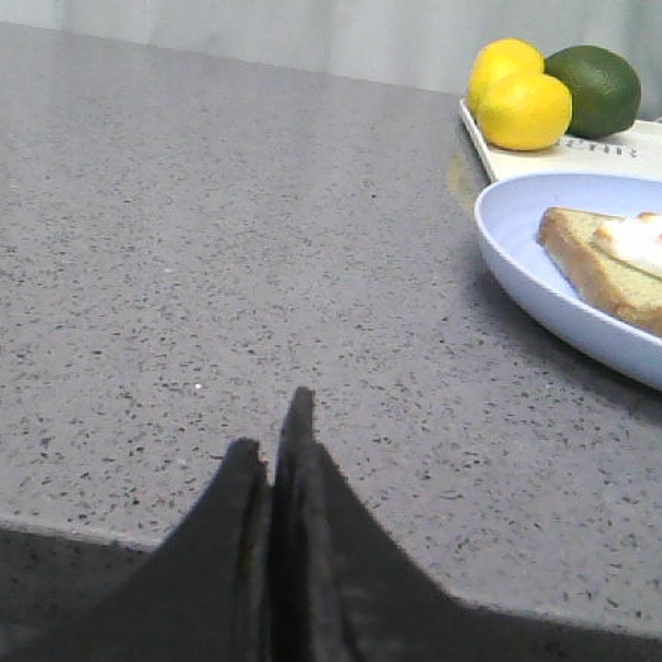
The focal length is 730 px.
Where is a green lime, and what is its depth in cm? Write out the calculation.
Position in the image: (602, 81)
Endpoints: (581, 45), (614, 133)
Size in the image = √((614 − 581)² + (133 − 45)²) = 94 px
Actual size ≈ 7.6 cm
Depth = focal length × actual size / size in the image = 730 × 7.6 / 94 = 59.0 cm
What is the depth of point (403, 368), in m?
0.271
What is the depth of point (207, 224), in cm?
36.7
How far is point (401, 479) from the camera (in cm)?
21.7
